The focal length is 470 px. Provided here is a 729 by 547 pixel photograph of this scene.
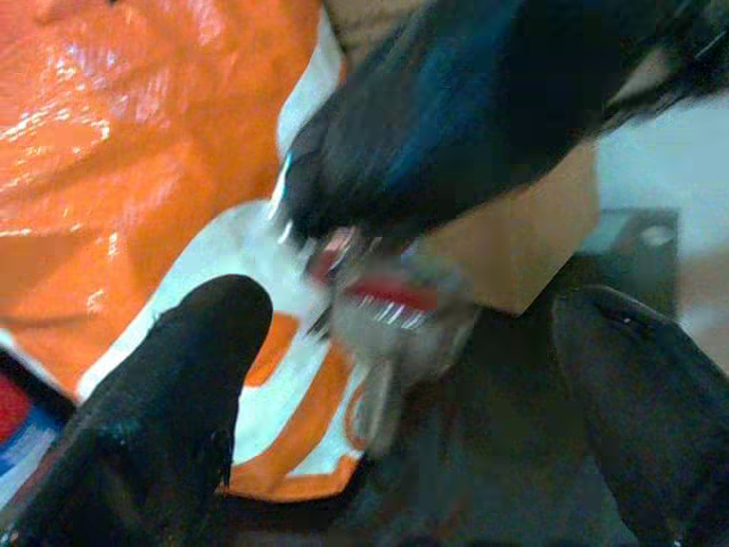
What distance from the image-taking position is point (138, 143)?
0.231 m

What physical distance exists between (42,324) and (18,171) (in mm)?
81

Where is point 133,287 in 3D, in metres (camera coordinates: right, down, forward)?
(-0.124, 0.005, 0.242)

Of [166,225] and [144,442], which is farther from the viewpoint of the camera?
[166,225]

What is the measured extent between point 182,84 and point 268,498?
27.8cm

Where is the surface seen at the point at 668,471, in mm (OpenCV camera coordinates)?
(42, 27, 64)

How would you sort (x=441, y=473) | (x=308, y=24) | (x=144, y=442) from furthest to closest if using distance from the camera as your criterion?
(x=441, y=473) → (x=308, y=24) → (x=144, y=442)

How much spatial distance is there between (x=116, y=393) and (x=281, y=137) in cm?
25.3

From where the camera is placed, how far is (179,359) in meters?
0.068

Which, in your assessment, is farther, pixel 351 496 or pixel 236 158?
pixel 351 496

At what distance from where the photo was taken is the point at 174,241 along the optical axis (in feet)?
0.815

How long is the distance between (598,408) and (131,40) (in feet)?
0.849

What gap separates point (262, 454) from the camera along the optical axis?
0.309 meters

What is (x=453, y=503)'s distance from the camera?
0.333 meters

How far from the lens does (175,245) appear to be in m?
0.249

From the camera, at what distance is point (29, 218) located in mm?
218

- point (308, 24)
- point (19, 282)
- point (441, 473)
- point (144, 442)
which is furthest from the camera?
point (441, 473)

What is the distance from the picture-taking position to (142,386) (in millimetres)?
62

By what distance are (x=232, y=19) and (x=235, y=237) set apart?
12.5cm

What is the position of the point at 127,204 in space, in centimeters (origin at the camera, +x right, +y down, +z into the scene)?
(-12.3, -3.8, 23.3)

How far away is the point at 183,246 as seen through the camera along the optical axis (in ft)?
0.827

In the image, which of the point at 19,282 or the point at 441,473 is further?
the point at 441,473

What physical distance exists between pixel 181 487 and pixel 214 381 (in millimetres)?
16
